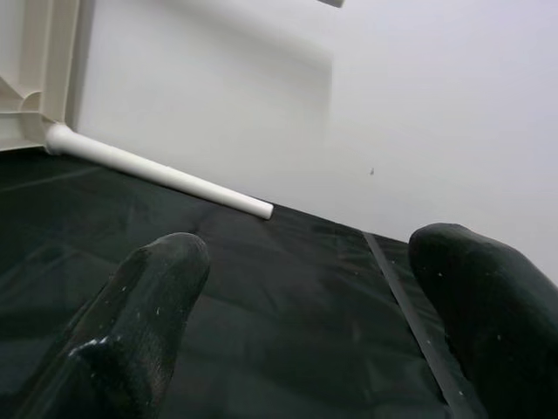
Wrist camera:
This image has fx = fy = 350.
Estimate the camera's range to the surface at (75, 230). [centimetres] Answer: Looks like 35.0 centimetres.
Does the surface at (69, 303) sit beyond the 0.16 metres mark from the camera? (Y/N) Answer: Y
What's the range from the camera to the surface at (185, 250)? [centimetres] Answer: 8.5 centimetres.
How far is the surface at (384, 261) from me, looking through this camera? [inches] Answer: Close to 21.0 inches.
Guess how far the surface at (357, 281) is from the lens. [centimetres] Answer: It's about 43.9 centimetres away.
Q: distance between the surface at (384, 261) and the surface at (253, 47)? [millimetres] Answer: Roughly 399 millimetres in a straight line.
